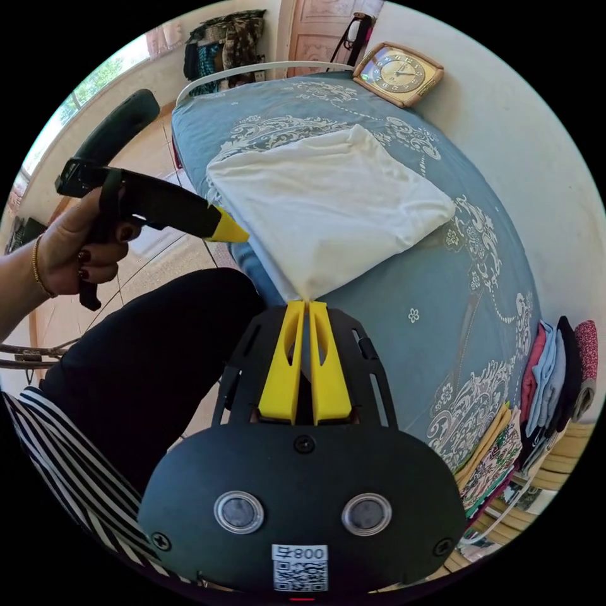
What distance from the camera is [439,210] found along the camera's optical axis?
27.6cm

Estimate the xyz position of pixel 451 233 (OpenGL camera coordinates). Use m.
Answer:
(0.377, 0.193, -0.335)

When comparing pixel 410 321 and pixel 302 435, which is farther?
pixel 410 321

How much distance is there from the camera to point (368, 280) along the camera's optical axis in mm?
290

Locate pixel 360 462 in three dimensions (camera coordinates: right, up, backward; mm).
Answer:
(17, -46, -39)

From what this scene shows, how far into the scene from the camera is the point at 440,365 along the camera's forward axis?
29.0cm

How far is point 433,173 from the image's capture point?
12.37 inches

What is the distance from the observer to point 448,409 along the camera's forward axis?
27.9cm

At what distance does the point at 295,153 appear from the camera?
250 millimetres

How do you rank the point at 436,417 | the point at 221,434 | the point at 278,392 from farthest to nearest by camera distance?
the point at 436,417
the point at 278,392
the point at 221,434

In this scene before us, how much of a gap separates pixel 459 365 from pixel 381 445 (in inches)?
16.55

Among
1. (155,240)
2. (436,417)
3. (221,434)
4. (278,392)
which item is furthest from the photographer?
(155,240)

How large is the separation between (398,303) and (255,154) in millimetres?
376

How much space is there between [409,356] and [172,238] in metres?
1.392

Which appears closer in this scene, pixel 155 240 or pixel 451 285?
pixel 451 285

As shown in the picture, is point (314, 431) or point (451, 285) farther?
point (451, 285)

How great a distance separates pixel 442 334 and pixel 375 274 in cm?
19.8

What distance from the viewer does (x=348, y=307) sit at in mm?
278

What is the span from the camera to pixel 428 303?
0.304 metres

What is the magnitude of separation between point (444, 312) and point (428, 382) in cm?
15.0

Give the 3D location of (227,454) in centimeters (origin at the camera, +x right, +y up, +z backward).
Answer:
(-2.4, -4.4, -4.0)

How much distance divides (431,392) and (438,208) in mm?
385

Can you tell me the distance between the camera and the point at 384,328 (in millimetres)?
284
